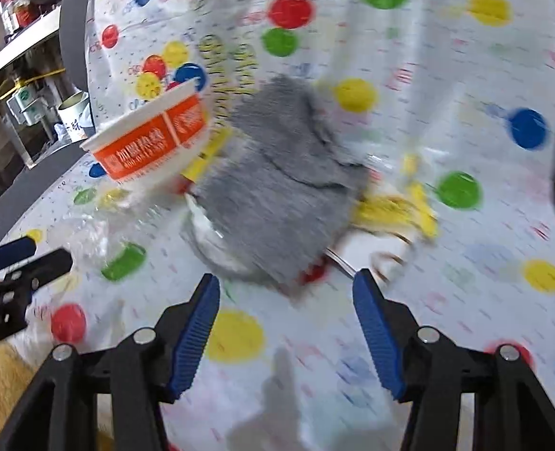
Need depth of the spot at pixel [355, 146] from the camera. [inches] The spot at pixel [355, 146] sits about 12 in away.
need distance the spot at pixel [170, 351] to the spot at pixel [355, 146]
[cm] Straight line: 29 cm.
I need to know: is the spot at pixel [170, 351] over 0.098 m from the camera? Nope
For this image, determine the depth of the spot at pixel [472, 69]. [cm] Approximately 23 cm.
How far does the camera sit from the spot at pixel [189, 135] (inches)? Depth: 10 in.
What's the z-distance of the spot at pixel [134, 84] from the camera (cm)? Somewhere near 38 cm.
